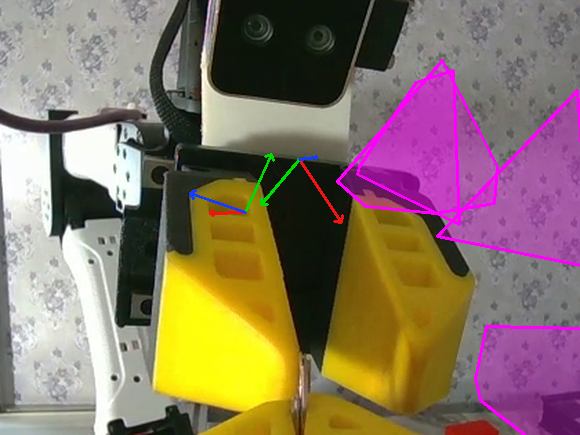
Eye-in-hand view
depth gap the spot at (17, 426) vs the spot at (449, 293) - 0.571 m
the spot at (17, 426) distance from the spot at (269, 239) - 0.724 m
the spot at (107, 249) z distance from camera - 0.495 m
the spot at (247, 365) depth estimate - 0.104 m
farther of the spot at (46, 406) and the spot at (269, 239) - the spot at (46, 406)
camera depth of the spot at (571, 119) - 0.784 m
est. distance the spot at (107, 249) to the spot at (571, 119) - 0.670 m
